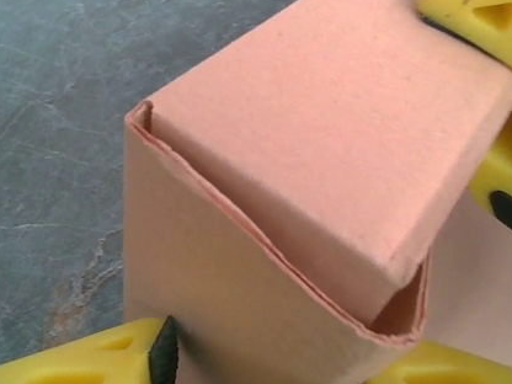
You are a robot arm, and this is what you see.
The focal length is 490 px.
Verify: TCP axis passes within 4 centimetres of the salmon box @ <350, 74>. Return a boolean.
false
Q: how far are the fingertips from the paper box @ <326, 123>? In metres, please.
The paper box @ <326, 123> lies roughly 0.050 metres from the fingertips.
